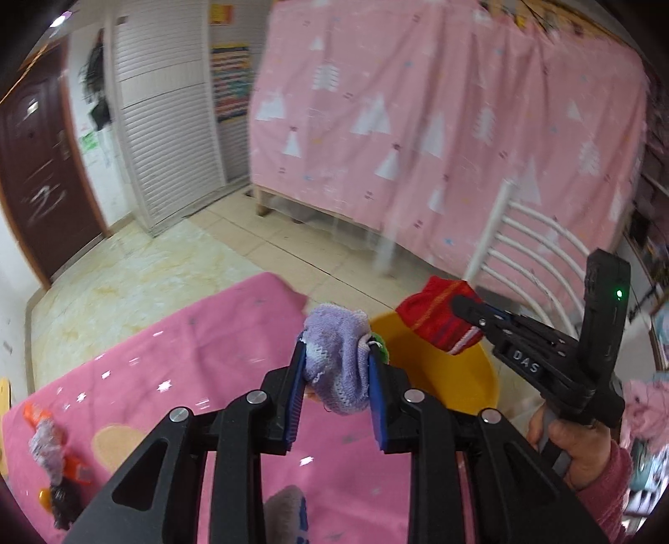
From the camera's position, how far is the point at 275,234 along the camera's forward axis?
1600 millimetres

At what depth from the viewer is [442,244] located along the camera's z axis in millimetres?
1069

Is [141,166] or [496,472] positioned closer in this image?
[496,472]

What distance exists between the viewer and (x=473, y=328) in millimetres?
201

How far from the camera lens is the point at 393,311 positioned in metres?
0.401

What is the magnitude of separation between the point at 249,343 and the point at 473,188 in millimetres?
1074

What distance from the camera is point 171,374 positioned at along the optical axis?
0.665 feet

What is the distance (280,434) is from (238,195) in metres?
2.240

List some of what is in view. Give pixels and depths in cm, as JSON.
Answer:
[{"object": "pink star-print cloth", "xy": [176, 368], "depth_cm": 20.7}]

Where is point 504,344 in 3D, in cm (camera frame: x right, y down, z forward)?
(11.5, 4.0, 14.6)

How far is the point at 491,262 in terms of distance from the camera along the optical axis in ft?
1.439

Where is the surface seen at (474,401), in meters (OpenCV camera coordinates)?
(0.236, 0.197, 0.360)

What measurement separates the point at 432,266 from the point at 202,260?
4.349ft

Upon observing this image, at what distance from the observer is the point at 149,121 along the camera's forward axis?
3.598 feet

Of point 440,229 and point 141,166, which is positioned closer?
point 440,229

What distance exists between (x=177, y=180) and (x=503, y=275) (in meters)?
2.037

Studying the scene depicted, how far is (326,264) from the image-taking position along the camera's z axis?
4.682 feet

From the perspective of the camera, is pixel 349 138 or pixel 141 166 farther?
pixel 141 166
